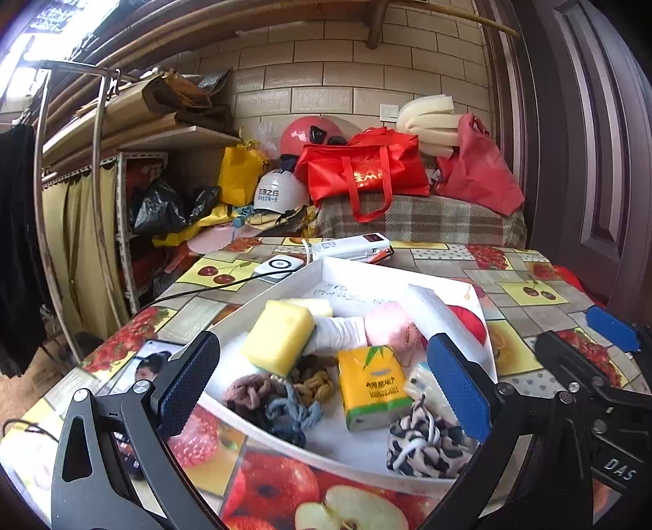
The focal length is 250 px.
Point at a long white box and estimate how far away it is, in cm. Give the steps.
Pixel: (350, 246)
Endpoints: (312, 256), (391, 246)
Size in pixels = sqrt((391 - 312)^2 + (256 - 246)^2) = 80 px
Physical size: about 15.1 cm
Distance = focal length * physical size / size in pixels = 250 * 15.1 / 80 = 47.2 cm
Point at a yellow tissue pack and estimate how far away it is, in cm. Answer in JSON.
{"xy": [375, 385], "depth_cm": 17.2}
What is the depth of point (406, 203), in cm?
71.2
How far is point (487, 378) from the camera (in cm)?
6.8
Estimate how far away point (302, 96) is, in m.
0.910
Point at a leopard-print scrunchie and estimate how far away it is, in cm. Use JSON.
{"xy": [424, 444], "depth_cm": 10.9}
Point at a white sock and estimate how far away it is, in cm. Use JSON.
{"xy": [340, 332], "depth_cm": 22.6}
